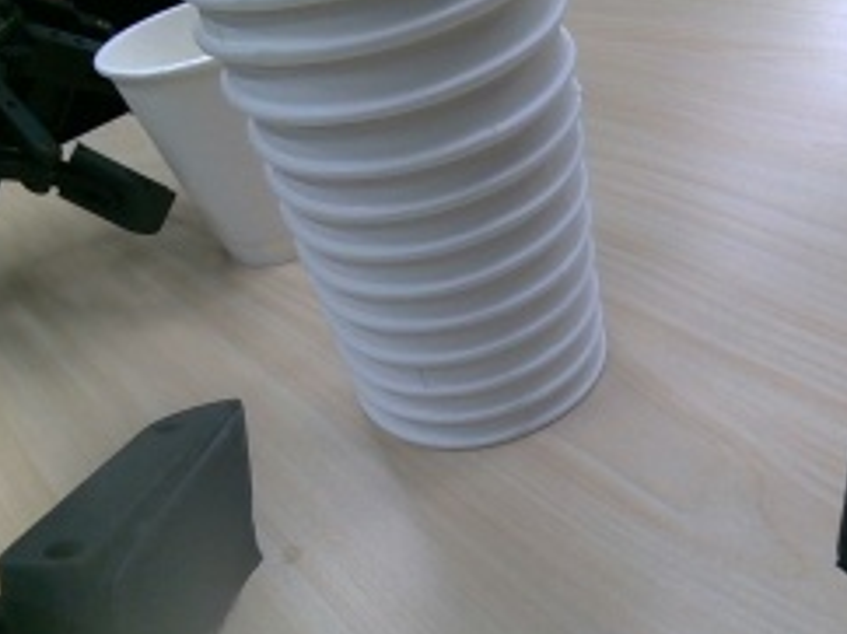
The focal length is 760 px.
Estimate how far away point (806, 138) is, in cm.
32.3
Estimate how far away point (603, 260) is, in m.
0.289
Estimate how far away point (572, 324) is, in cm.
22.1
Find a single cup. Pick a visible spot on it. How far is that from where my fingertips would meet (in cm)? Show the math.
Where the fingertips would meet: pixel (537, 450), depth ≈ 11.2 cm
Single cup: pixel (197, 131), depth ≈ 28.6 cm
Forward = object depth - fingertip depth = 28.6 - 11.2 = 17.4 cm
Right of the fingertips ≈ -11.4 cm
Down from the fingertips ≈ -10.7 cm
Total distance = sqrt(forward^2 + right^2 + down^2) = sqrt(17.4^2 + (-11.4)^2 + (-10.7)^2) = 23.4 cm
